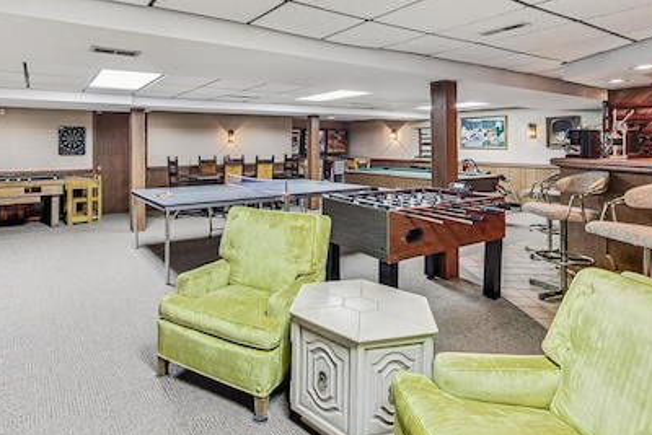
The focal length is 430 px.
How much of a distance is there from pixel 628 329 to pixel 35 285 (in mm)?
4783

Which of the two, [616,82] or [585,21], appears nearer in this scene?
[585,21]

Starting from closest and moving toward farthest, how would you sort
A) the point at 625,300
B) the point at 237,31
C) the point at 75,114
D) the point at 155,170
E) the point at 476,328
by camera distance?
the point at 625,300 < the point at 237,31 < the point at 476,328 < the point at 75,114 < the point at 155,170

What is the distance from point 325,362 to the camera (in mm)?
2130

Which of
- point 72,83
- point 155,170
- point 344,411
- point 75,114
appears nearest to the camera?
point 344,411

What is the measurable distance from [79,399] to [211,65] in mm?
2861

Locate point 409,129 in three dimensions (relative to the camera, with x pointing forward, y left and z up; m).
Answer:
(13.75, -2.44, 2.75)

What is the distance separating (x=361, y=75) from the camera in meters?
4.61

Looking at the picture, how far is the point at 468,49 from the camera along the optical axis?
427cm

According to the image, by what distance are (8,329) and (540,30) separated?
4845 millimetres

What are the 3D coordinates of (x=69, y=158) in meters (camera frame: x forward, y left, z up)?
(8.33, 5.43, 1.24)

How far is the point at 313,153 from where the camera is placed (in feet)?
34.3

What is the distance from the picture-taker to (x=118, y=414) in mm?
2237

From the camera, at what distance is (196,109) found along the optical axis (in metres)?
8.06

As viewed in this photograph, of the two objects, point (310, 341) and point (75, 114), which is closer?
point (310, 341)

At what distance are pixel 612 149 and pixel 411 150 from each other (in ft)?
23.9

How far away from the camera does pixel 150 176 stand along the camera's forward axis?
9.76 meters

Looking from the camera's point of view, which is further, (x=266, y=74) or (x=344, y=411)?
(x=266, y=74)

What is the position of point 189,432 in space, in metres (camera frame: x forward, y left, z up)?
(2.16, 0.69, -1.07)

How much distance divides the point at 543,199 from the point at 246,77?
3494 mm

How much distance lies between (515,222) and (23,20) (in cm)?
825

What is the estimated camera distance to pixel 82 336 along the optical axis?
3.12 m

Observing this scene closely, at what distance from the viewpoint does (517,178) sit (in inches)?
437
